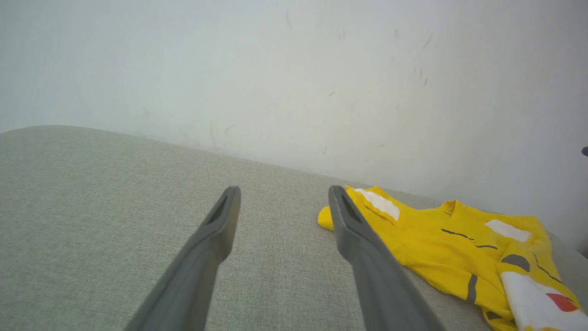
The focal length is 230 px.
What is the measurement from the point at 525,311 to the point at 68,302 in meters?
0.358

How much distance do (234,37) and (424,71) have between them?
37.9cm

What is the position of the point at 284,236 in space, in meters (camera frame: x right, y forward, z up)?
(-0.009, 0.243, -0.066)

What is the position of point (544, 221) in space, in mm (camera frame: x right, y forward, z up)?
(793, 668, -149)

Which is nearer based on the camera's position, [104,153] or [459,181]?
[104,153]

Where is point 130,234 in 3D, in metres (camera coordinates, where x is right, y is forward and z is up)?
(-0.147, 0.201, -0.054)

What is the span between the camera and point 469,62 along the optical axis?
17.35 inches

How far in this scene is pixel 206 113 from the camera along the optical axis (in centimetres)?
49.2

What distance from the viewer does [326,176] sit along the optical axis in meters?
0.413

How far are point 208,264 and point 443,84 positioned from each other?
0.563 metres

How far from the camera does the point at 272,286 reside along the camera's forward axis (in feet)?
0.624

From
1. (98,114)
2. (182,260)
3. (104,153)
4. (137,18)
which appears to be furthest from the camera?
(98,114)

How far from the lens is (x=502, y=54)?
1.416 feet

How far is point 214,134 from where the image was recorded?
517 millimetres

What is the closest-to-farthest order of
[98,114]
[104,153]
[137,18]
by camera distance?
[104,153] < [137,18] < [98,114]

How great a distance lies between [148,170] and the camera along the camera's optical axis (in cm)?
29.3

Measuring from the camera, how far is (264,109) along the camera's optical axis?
48.8cm

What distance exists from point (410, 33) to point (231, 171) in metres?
0.414

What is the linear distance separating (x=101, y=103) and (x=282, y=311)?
0.572 metres

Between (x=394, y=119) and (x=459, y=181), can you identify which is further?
(x=459, y=181)

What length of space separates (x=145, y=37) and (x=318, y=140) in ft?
1.305

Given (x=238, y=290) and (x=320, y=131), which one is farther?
(x=320, y=131)

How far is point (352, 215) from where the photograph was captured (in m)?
0.089
